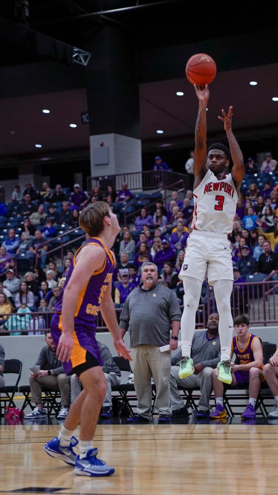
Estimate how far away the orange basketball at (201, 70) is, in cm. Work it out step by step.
Endpoints: (201, 53), (201, 87)
Actual size ≈ 31.4 cm
Apparent size = 87 − 53 = 34 px
Focal length ≈ 650 px
Distance = focal length × actual size ÷ apparent size = 650 × 31.4 ÷ 34 = 600.3 cm
